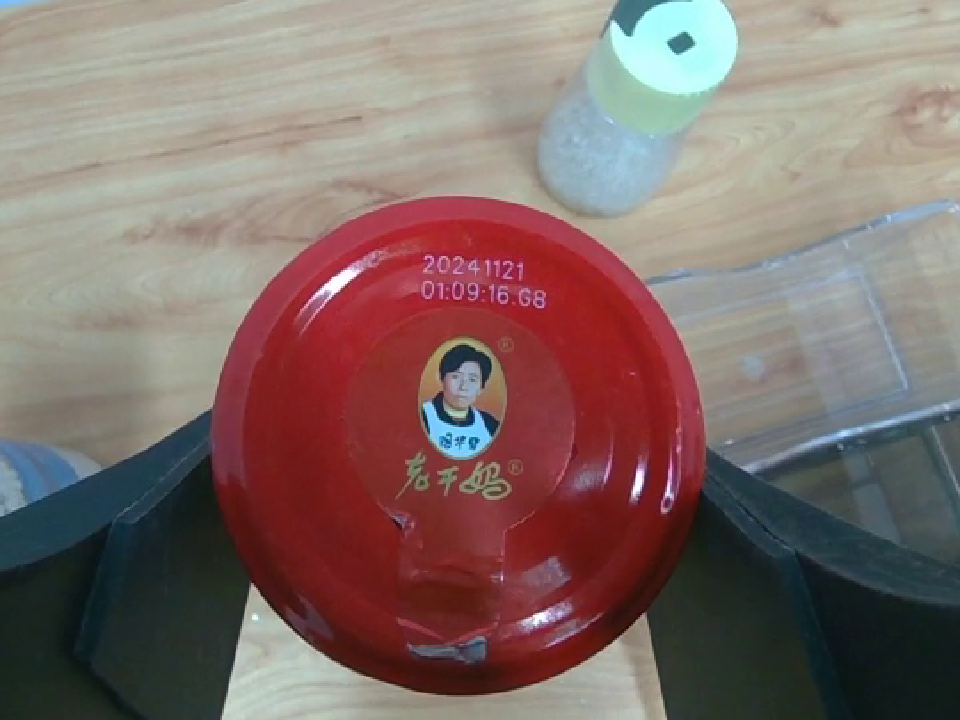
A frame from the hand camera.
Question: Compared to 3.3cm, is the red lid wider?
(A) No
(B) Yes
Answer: (B) Yes

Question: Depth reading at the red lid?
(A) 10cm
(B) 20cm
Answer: (A) 10cm

